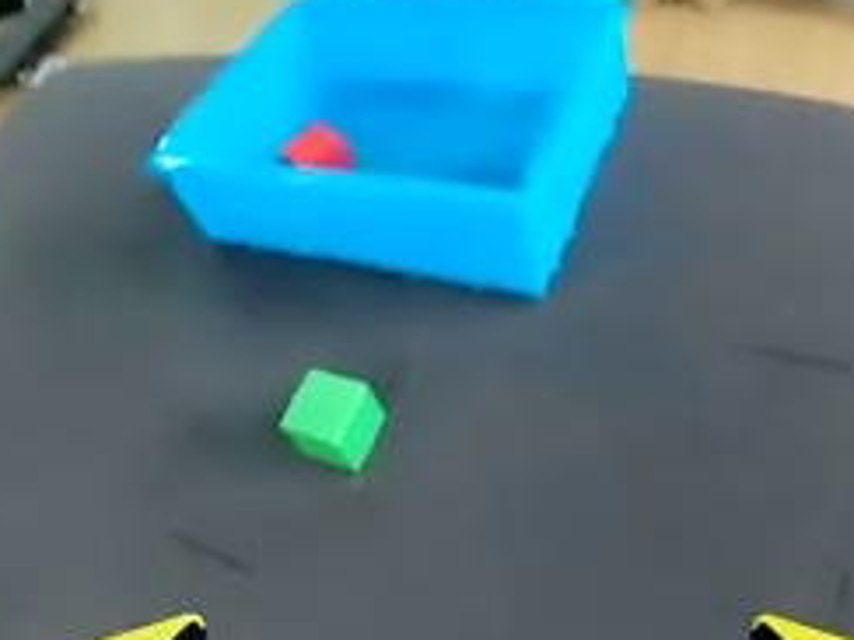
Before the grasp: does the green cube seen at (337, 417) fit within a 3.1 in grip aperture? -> yes
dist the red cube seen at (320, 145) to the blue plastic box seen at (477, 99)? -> approx. 10.5 cm
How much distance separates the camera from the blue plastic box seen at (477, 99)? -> approx. 44.0 cm
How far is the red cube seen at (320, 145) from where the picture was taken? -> approx. 39.9 cm
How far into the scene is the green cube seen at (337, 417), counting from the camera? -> approx. 30.6 cm
